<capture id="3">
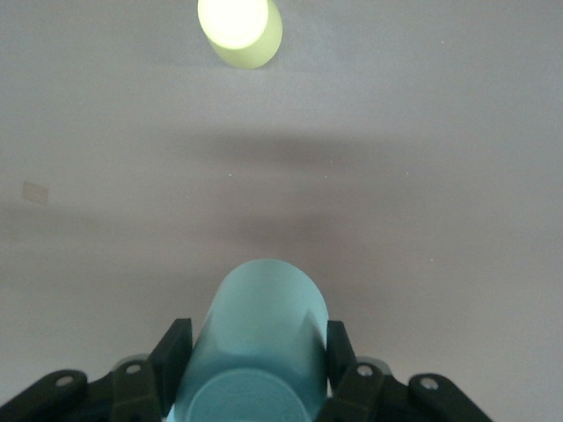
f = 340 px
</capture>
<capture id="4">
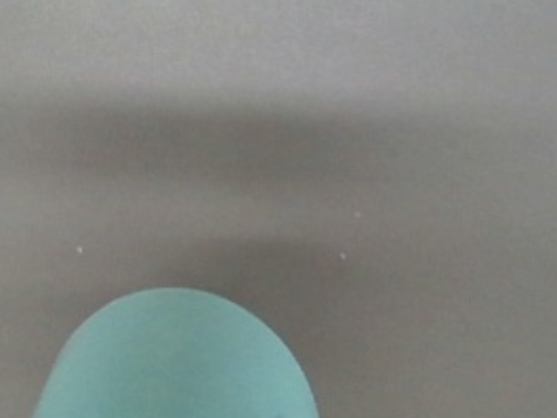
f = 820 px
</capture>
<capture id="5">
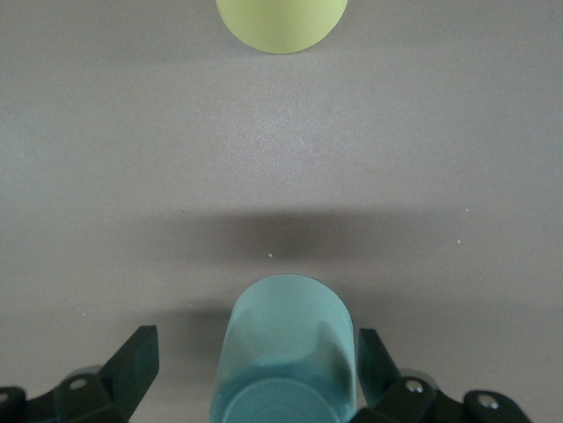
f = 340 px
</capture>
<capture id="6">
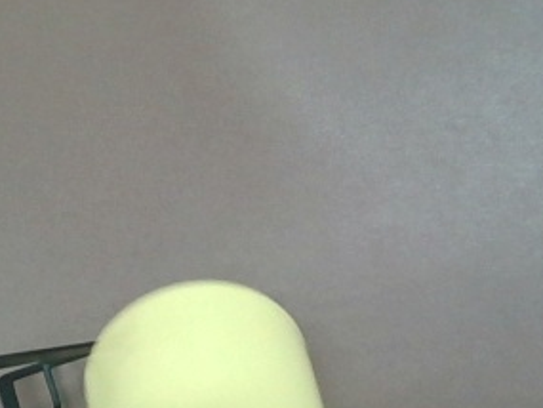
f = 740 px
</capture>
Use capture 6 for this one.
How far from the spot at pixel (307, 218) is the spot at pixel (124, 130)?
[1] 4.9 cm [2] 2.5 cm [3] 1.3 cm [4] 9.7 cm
[4] 9.7 cm
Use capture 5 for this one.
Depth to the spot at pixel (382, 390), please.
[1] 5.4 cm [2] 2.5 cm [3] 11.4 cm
[3] 11.4 cm
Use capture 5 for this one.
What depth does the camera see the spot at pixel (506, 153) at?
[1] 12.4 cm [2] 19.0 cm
[2] 19.0 cm
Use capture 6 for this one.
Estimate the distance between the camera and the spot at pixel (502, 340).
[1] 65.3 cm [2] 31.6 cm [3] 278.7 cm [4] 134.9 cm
[2] 31.6 cm
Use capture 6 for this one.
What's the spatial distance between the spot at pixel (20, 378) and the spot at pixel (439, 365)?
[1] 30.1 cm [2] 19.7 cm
[2] 19.7 cm
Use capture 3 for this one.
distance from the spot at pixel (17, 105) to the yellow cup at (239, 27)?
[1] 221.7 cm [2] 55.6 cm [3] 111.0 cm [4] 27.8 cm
[4] 27.8 cm
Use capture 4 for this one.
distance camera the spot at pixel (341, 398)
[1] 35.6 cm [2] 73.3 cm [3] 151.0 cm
[1] 35.6 cm
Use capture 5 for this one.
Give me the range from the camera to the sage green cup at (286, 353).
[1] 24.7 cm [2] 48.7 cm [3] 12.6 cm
[3] 12.6 cm
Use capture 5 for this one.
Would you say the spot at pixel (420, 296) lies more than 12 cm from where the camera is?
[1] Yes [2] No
[1] Yes
